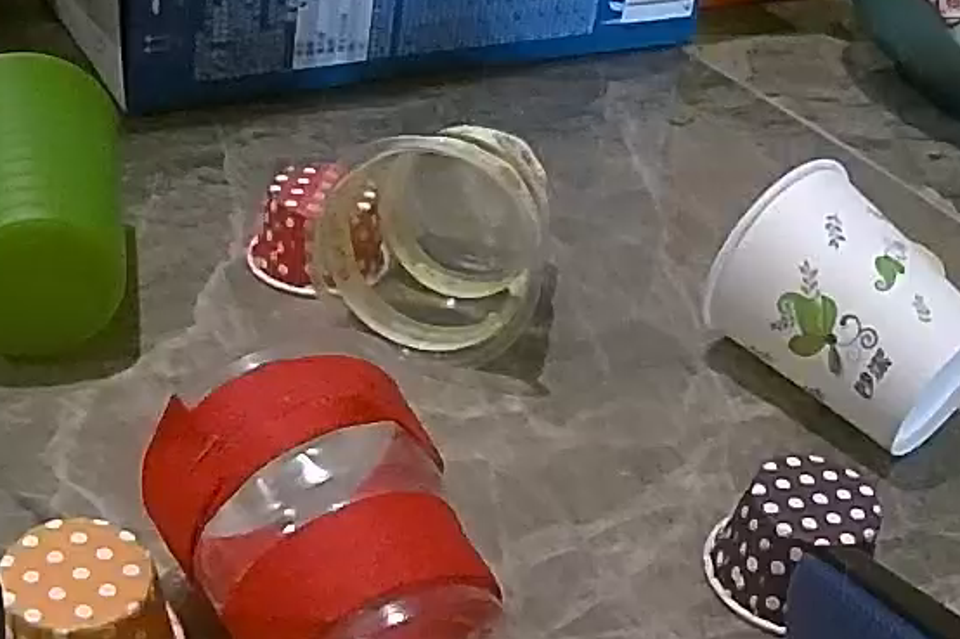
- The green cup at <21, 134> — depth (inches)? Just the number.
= 15.3
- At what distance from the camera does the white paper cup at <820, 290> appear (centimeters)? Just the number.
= 38.1
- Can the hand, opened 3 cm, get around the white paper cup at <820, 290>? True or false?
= False.
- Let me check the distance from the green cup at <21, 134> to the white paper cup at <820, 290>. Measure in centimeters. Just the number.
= 25.0
